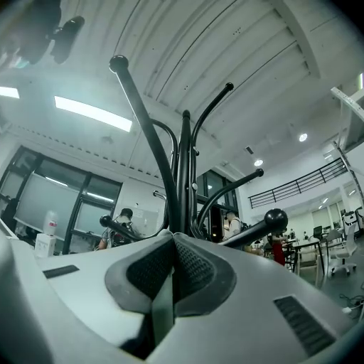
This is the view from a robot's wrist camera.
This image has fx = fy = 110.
[request] What's the camera's distance to the stand at (185, 177), in m? Use a full sentence.
[reply] The stand at (185, 177) is at a depth of 0.2 meters.
[request] Could you estimate how far pixel (113, 115) is from the camera, in m? Use a full sentence.
[reply] Pixel (113, 115) appears at a camera distance of 1.0 meters.
[request] camera to pixel (225, 165) distance pls
(Unit: m) Use a full sentence.
[reply] The depth of pixel (225, 165) is 4.8 meters.
[request] Determine whether pixel (191, 225) is located at a distance greater than 0.09 meters from the camera. Reply YES or NO.
[reply] YES
[request] How far from the camera would you say pixel (112, 168) is, in m? Use a full sentence.
[reply] Looking through the camera, pixel (112, 168) is about 2.4 meters away.
[request] Which one is closer up, pixel (87, 209) or pixel (176, 104)? Use a full sentence.
[reply] Of the two, pixel (87, 209) and pixel (176, 104), the one nearest the camera is pixel (176, 104).
[request] please estimate depth for pixel (85, 204)
(Unit: m) Use a full sentence.
[reply] The camera depth at pixel (85, 204) is 2.0 meters.
[request] how far apart the stand at (185, 177) and pixel (112, 168)
(Unit: m) Use a full sentence.
[reply] The estimated distance from pixel (112, 168) to the stand at (185, 177) is 2.8 meters.
